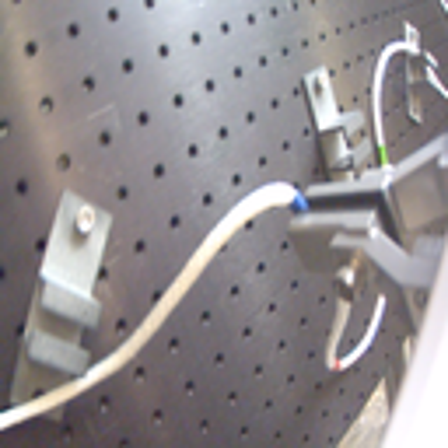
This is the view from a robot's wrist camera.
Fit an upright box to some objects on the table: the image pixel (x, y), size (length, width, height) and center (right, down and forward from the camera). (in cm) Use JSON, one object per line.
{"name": "silver metal bracket", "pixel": [50, 351], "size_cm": [8.5, 2.9, 2.8], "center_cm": [-7.8, 3.1, 16.2]}

